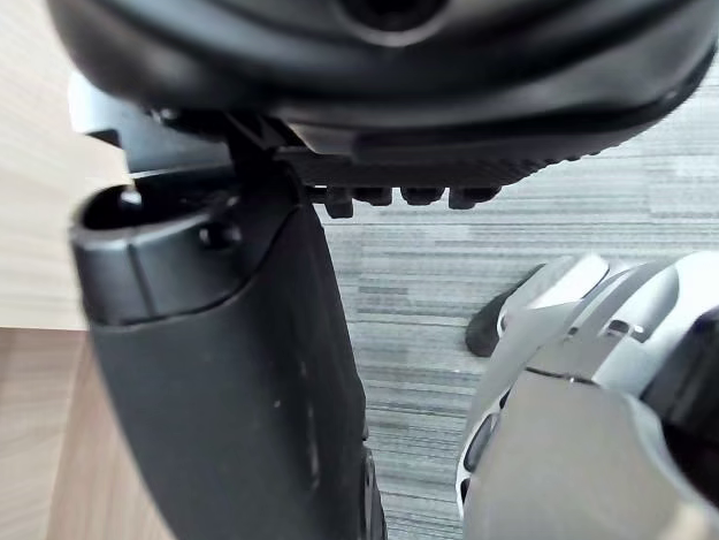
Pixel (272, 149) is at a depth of 2.5 inches.
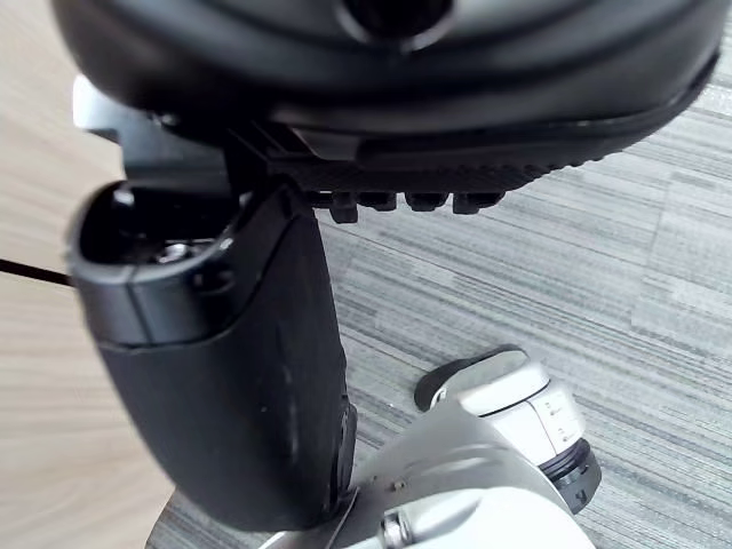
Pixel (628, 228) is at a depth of 22.7 inches.
